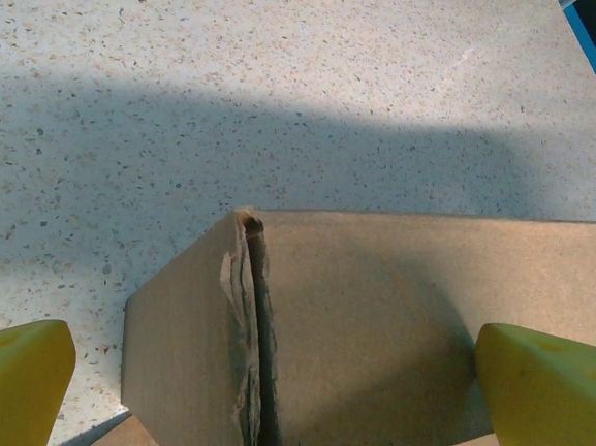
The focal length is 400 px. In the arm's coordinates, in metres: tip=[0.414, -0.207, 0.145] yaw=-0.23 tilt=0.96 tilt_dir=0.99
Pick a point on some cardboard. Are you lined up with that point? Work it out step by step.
Cardboard: pixel (299, 327)
Going straight down, the gripper lands at: (270, 345)
Offset right in the image ~ -0.002 m
Offset up in the image ~ 0.001 m
Image right, in the arm's axes = (cos(yaw), sin(yaw)) = (cos(-0.23), sin(-0.23)) = (0.974, -0.228)
Image up, in the arm's axes = (-sin(yaw), cos(yaw)) = (0.228, 0.974)
Move = offset right * image right + offset up * image up = -0.002 * (0.974, -0.228) + 0.001 * (0.228, 0.974) = (-0.002, 0.001) m
Target = tip + move = (0.414, -0.207) + (-0.002, 0.001) = (0.412, -0.206) m
Distance to move = sqrt((-0.002)**2 + 0.001**2) = 0.002 m
Lined up (within 0.02 m)? 0.002 < 0.02, so yes
